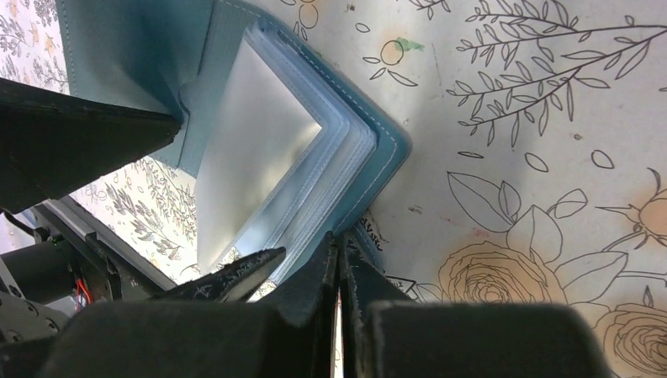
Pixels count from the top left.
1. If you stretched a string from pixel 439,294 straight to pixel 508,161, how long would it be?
5.5 cm
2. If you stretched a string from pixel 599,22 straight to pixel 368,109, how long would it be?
6.9 cm
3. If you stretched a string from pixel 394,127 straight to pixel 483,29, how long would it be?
4.0 cm
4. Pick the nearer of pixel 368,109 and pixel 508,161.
Pixel 508,161
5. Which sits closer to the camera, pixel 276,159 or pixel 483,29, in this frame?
Pixel 483,29
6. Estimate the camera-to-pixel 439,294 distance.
13.3 cm
